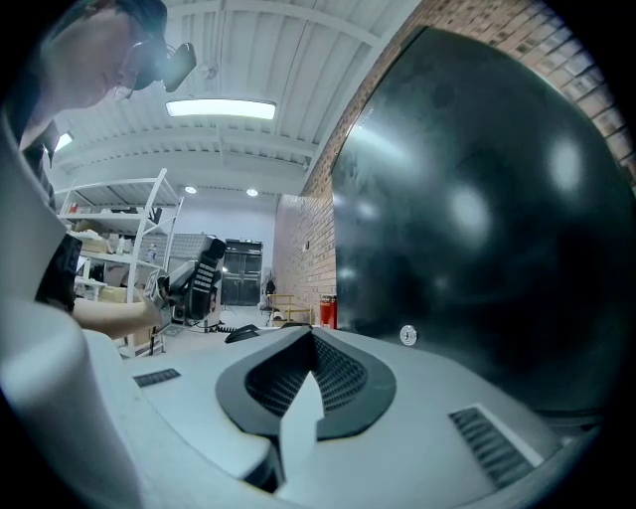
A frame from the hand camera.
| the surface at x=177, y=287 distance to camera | 0.2 m |
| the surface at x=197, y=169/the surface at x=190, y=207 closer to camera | the surface at x=197, y=169 |
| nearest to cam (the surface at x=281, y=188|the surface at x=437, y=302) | the surface at x=437, y=302 |
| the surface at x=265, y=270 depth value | 5.6 m |
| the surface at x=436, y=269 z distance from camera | 0.1 m |
